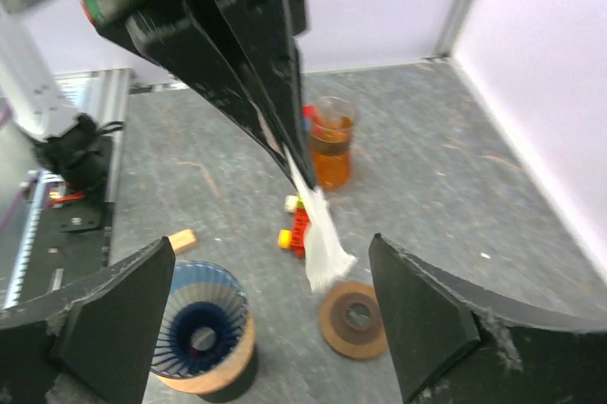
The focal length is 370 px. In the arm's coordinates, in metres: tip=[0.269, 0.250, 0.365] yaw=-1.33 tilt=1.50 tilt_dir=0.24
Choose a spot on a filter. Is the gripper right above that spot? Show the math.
Filter: at (205, 355)
Where the gripper would land: (266, 389)
Gap right in the picture ~ -0.058 m
Gap up in the picture ~ 0.009 m
Picture right, in the arm's axes = (cos(yaw), sin(yaw)) = (cos(-1.33), sin(-1.33)) = (0.238, -0.971)
Picture up, in the arm's axes = (-sin(yaw), cos(yaw)) = (0.971, 0.238)
Move = gap right * picture right + gap up * picture up = -0.058 * (0.238, -0.971) + 0.009 * (0.971, 0.238) = (-0.005, 0.058) m
New position = tip + move = (0.269, 0.250) + (-0.005, 0.058) = (0.264, 0.308) m
Distance to move = sqrt((-0.005)**2 + 0.058**2) = 0.058 m
Lined up (within 0.02 m)? 0.058 >= 0.02, so no
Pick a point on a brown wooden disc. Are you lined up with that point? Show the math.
Brown wooden disc: at (350, 317)
Where the gripper would land: (266, 389)
Gap right in the picture ~ 0.108 m
Gap up in the picture ~ 0.084 m
Picture right, in the arm's axes = (cos(yaw), sin(yaw)) = (cos(-1.33), sin(-1.33)) = (0.238, -0.971)
Picture up, in the arm's axes = (-sin(yaw), cos(yaw)) = (0.971, 0.238)
Move = gap right * picture right + gap up * picture up = 0.108 * (0.238, -0.971) + 0.084 * (0.971, 0.238) = (0.107, -0.085) m
New position = tip + move = (0.269, 0.250) + (0.107, -0.085) = (0.376, 0.165) m
Distance to move = sqrt(0.107**2 + (-0.085)**2) = 0.137 m
Lined up (within 0.02 m)? 0.137 >= 0.02, so no
